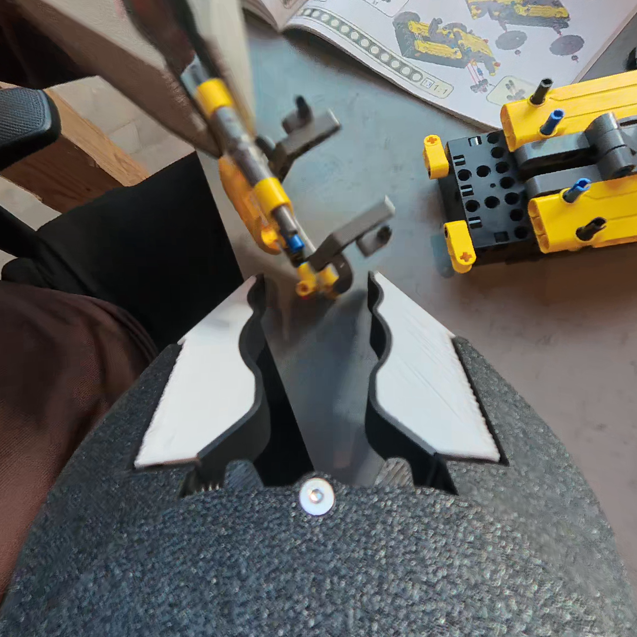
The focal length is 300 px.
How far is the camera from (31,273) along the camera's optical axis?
32.6 cm

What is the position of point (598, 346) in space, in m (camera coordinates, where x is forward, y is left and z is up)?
(0.131, -0.122, -0.012)

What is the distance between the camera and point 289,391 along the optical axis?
152 mm

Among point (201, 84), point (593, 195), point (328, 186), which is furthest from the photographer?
point (328, 186)

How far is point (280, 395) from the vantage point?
0.17 meters

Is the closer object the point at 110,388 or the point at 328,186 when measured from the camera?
the point at 328,186

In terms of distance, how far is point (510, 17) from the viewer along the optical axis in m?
0.17

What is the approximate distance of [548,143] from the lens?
0.12 metres

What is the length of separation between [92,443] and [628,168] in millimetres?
186

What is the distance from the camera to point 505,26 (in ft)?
0.55

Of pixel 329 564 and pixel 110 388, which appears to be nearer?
pixel 329 564

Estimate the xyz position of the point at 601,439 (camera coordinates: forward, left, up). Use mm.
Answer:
(124, -116, -49)

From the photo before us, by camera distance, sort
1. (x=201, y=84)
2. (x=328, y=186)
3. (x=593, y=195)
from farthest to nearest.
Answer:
(x=328, y=186)
(x=593, y=195)
(x=201, y=84)

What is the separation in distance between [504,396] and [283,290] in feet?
0.38

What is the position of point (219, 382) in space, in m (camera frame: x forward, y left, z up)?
(0.079, 0.026, -0.017)

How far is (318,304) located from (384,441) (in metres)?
0.10

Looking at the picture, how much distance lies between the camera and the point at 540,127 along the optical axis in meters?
0.12

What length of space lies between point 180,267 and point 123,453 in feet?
0.97

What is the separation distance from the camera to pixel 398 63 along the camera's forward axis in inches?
6.87

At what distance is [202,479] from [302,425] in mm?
88

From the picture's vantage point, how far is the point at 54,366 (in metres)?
0.21

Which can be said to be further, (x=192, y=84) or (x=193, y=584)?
(x=192, y=84)

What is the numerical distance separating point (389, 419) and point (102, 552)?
0.06 meters
